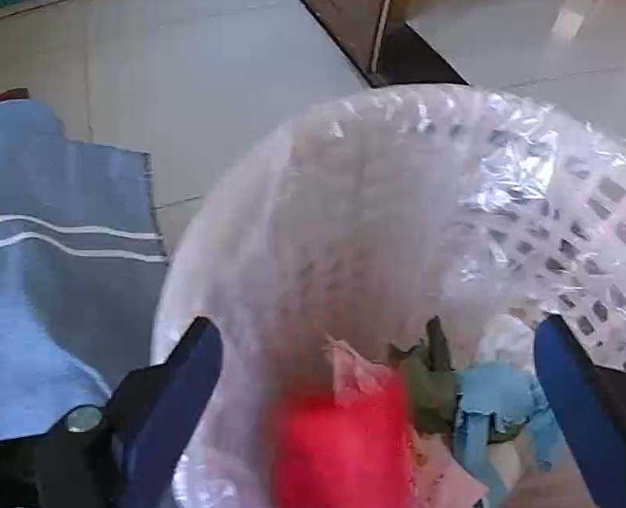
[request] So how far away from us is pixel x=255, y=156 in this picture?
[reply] 7.3in or so.
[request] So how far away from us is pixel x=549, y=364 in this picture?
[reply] 3.8in or so.
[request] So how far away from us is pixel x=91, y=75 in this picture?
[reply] 37.9in or so.
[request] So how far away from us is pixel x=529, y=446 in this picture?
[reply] 10.3in or so.
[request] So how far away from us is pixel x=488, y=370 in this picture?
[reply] 11.5in or so.
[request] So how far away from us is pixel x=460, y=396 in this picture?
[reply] 10.7in or so.
